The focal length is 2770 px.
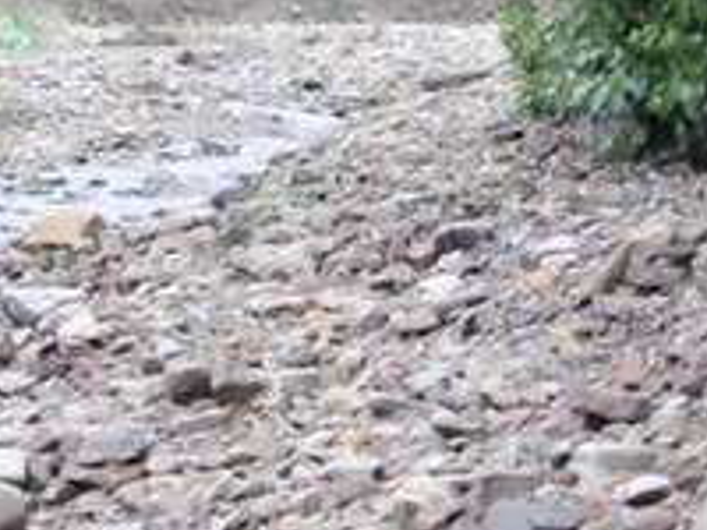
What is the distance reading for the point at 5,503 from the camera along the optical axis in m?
6.75

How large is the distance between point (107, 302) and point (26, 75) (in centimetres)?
940

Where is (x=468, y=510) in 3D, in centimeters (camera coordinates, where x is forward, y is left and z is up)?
(593, -24, -52)

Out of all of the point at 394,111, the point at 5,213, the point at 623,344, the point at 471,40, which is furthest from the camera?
the point at 471,40

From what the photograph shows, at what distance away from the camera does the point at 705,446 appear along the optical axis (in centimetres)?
588

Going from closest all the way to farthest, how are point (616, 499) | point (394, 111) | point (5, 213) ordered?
point (616, 499) < point (5, 213) < point (394, 111)

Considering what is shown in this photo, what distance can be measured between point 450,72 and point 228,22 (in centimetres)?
1093

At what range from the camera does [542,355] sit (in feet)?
23.0

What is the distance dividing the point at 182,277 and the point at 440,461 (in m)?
3.18

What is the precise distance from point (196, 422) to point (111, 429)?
225mm

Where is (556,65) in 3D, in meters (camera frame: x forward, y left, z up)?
(10.60, -0.76, 0.76)

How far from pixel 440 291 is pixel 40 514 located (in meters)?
1.71

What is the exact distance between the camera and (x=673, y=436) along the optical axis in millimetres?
6047

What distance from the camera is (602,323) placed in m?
7.19

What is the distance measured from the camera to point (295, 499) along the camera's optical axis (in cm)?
630

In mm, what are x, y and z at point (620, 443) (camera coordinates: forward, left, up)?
(6079, -571, -384)

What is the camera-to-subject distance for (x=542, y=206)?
29.4 feet

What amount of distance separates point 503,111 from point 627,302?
5258 mm

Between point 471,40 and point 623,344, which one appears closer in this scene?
point 623,344

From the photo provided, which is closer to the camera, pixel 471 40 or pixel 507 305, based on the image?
pixel 507 305

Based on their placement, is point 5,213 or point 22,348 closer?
point 22,348

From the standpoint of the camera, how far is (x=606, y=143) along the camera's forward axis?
31.9 ft

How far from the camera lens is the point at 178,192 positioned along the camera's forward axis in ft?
40.9
